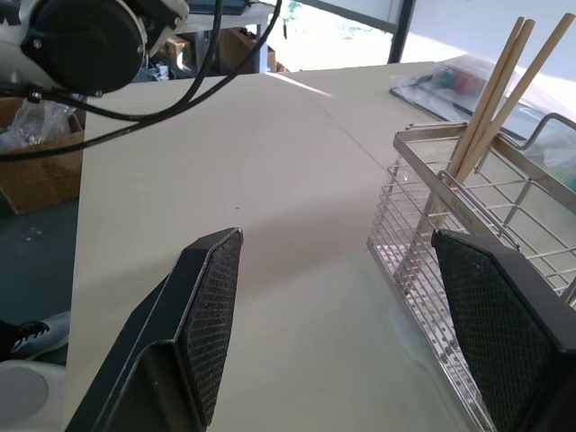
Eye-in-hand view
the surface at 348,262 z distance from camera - 36.8 cm.
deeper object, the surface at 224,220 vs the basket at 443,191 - The surface at 224,220.
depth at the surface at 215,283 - 7.7 cm.
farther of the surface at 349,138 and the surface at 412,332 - The surface at 349,138.
